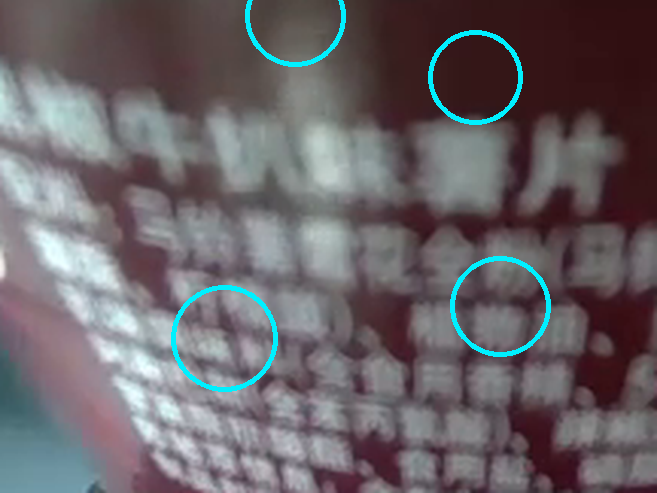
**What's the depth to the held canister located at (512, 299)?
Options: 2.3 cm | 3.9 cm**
3.9 cm

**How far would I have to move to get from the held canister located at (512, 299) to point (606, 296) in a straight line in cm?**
0.4 cm

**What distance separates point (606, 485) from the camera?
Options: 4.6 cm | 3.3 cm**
4.6 cm

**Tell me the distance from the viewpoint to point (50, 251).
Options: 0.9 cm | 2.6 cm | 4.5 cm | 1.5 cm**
4.5 cm

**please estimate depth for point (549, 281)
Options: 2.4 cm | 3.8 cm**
3.8 cm

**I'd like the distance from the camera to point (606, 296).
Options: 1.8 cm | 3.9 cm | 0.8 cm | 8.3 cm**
3.9 cm

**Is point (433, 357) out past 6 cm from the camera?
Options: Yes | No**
No

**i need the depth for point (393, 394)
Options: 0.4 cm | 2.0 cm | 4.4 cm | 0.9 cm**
4.4 cm

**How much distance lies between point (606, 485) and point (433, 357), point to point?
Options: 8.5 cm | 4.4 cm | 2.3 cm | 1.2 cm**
1.2 cm

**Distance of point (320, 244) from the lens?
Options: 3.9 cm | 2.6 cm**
3.9 cm

